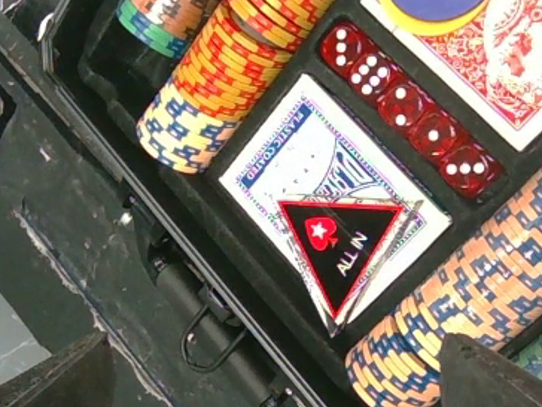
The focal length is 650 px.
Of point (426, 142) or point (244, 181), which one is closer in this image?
point (426, 142)

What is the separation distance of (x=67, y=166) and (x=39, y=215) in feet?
0.129

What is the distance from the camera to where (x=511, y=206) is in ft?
0.767

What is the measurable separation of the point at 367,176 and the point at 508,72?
67 mm

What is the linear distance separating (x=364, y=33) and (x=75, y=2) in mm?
142

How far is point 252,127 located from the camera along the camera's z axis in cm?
30.2

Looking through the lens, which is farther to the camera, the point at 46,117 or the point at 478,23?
the point at 46,117

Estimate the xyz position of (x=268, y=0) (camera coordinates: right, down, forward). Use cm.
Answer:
(-0.1, -8.2, 27.1)

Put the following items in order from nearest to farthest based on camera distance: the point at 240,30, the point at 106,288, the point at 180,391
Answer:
the point at 240,30
the point at 180,391
the point at 106,288

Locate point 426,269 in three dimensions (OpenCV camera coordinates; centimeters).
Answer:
(6.3, 2.7, 26.0)

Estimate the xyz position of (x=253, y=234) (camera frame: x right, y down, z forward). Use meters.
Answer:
(-0.008, 0.015, 0.302)

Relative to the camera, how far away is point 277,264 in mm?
296

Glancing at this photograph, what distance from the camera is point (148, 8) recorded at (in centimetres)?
30.2

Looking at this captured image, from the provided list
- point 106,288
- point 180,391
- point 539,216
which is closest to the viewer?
point 539,216

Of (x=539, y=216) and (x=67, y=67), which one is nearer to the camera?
(x=539, y=216)

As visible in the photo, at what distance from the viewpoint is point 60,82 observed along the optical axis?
1.068 ft

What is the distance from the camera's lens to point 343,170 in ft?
0.909

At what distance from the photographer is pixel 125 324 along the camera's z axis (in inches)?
15.00

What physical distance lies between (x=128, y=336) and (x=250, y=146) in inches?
5.94

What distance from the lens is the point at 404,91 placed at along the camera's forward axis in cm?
26.7

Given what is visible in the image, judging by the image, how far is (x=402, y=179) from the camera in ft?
0.868

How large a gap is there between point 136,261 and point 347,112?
0.166 metres

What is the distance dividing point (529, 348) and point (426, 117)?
0.098 meters
